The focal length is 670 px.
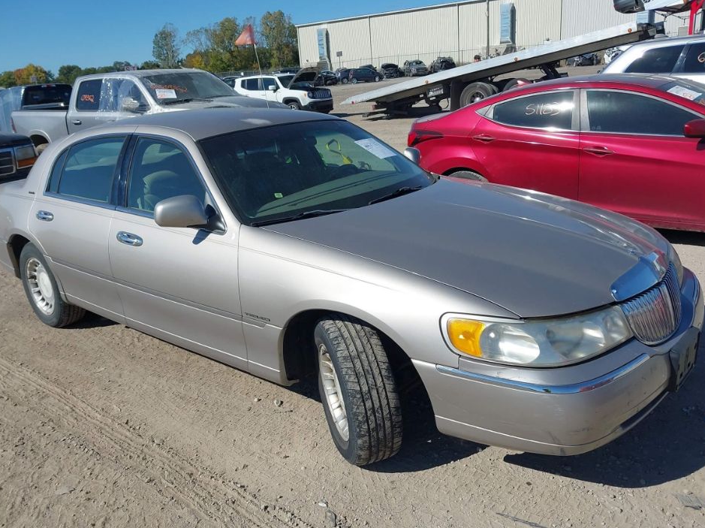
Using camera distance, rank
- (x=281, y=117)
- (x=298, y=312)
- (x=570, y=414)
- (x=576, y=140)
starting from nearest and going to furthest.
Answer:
(x=570, y=414) < (x=298, y=312) < (x=281, y=117) < (x=576, y=140)

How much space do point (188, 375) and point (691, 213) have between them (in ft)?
13.9

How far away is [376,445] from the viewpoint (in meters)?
2.96

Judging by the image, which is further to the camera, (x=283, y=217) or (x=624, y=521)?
(x=283, y=217)

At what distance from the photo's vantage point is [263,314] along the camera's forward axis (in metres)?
3.24

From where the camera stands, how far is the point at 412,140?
7.01m

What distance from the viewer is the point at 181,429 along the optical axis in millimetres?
3595

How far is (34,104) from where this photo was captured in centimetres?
1518

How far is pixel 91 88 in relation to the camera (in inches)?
435

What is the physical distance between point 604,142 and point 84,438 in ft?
15.6

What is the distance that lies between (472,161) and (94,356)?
3881mm

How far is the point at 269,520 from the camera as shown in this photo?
2.85m

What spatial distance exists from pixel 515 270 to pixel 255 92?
21.2 m

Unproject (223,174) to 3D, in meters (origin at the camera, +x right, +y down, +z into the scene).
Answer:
(-0.71, -0.49, 3.63)

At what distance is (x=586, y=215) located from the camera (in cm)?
364

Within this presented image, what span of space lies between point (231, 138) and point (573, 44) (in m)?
11.7

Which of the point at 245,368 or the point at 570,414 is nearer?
the point at 570,414

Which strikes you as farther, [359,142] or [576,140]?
[576,140]

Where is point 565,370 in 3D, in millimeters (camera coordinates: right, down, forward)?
(804, 402, 2524)

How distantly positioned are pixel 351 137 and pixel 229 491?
234cm

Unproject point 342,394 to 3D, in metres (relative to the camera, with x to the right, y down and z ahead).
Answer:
(-0.04, 0.58, 2.97)

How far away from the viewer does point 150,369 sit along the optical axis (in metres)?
4.34

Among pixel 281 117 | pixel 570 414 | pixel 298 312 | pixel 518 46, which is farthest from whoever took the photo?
pixel 518 46
